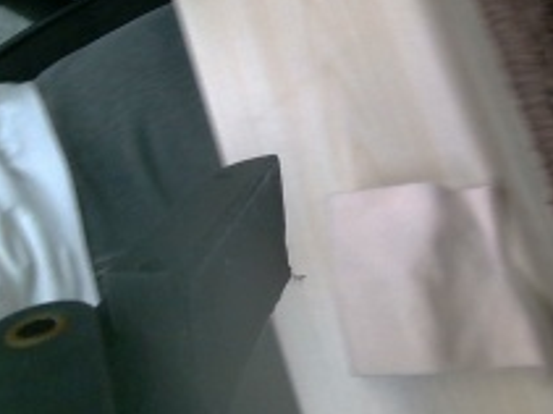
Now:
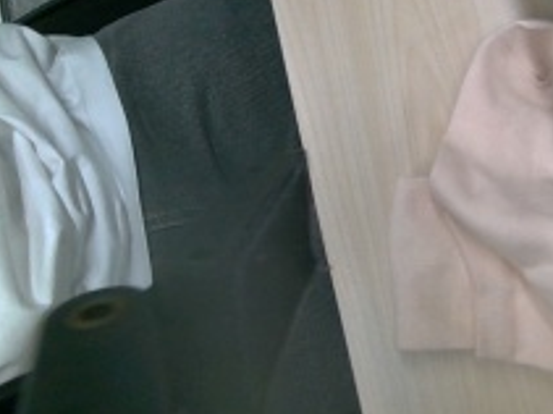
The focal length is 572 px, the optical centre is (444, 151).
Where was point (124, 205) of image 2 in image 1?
[70, 251]
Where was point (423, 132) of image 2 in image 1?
[345, 150]
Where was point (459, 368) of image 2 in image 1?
[403, 387]
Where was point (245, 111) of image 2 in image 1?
[187, 143]
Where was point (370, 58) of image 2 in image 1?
[287, 80]
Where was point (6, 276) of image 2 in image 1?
out of view
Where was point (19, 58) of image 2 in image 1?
out of view
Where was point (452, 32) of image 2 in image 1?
[365, 45]
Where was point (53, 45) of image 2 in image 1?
out of view
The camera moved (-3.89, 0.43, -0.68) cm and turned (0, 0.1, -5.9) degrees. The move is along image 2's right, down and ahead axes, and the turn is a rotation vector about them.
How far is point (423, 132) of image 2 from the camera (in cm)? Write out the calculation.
In image 1: (345, 150)
Lens distortion: small
Corrected for the turn = (345, 150) rotated by (0, -0.1, 5.9) degrees = (345, 140)
Parallax in x = 345 - 423 = -78 px
Pixels from centre = 345 - 444 = -99 px
Depth = (focal length * move right - pixels from centre * move ahead) / parallax = (572 * (-3.89) - (-99) * (-0.68)) / (-78) = (-2225.08 - 67.32) / (-78) = -2292.4 / (-78) = 29.4 cm
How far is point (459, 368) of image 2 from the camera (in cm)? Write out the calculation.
In image 1: (403, 387)
Lens distortion: small
Corrected for the turn = (403, 387) rotated by (0, -0.1, 5.9) degrees = (378, 382)
Parallax in x = 378 - 459 = -81 px
Pixels from centre = 378 - 444 = -66 px
Depth = (focal length * move right - pixels from centre * move ahead) / parallax = (572 * (-3.89) - (-66) * (-0.68)) / (-81) = (-2225.08 - 44.88) / (-81) = -2269.96 / (-81) = 28.0 cm
